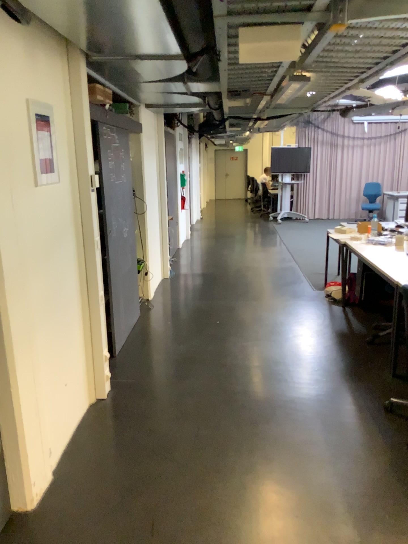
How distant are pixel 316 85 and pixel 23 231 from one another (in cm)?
249

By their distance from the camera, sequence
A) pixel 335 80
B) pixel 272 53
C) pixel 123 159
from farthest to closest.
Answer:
pixel 123 159
pixel 335 80
pixel 272 53

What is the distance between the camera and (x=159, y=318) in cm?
463

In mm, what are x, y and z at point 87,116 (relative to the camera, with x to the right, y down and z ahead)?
(-714, -918, 2762)

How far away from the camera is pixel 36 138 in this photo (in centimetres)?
214

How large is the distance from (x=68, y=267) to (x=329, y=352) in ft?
7.43

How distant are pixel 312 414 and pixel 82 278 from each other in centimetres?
170

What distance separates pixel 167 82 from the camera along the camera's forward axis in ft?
11.1

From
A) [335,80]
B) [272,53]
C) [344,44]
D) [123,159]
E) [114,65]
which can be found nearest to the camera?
[272,53]

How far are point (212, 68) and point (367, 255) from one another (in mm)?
2115

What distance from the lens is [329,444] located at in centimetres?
256

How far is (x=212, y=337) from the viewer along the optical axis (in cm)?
412

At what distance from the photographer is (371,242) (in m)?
4.61

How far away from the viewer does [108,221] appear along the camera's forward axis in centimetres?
366

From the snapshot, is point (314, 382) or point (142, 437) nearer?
point (142, 437)

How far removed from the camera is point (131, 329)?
423 cm

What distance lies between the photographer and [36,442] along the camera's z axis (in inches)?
84.6

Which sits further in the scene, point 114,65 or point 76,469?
point 114,65

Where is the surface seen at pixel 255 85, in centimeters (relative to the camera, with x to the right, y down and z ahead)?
(37, -130, 322)

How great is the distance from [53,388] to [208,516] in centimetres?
100

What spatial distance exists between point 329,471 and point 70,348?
159cm

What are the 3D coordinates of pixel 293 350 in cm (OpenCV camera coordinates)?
(76, 72, 380)

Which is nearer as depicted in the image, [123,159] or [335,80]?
[335,80]
